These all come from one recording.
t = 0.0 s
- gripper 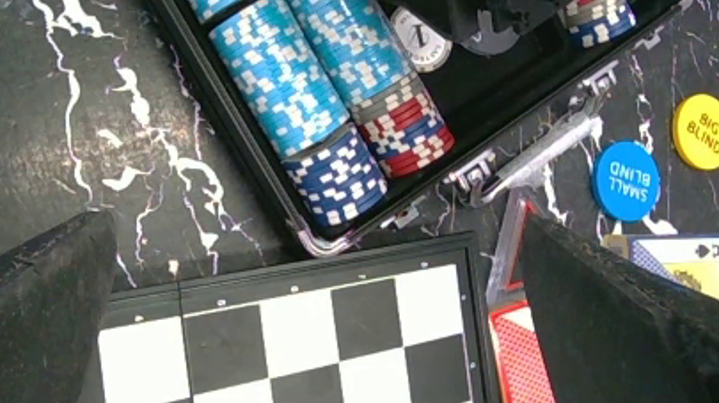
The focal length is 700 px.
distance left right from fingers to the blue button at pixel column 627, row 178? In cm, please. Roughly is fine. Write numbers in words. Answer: right by nineteen centimetres
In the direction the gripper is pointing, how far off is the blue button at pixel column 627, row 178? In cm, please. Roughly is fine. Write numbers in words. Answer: eighteen centimetres
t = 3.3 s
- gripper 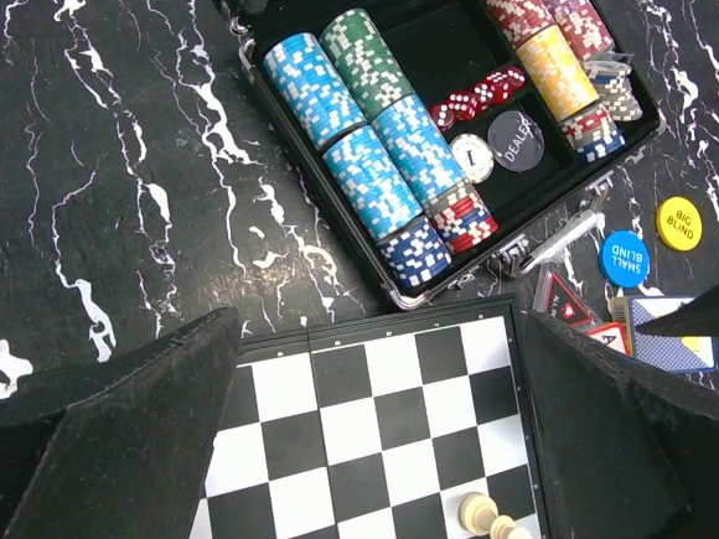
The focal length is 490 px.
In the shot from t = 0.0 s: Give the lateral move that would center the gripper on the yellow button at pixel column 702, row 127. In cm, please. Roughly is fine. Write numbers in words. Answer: right by twenty-five centimetres
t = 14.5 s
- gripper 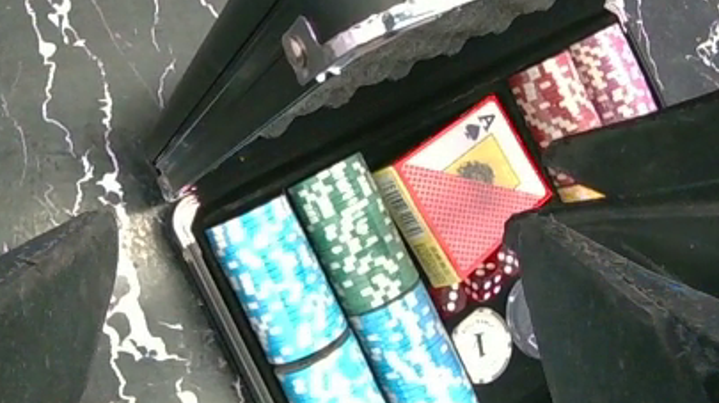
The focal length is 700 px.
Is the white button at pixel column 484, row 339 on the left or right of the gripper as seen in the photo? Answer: right
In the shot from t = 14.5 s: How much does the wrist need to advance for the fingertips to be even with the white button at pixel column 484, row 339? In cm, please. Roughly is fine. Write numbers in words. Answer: eight centimetres
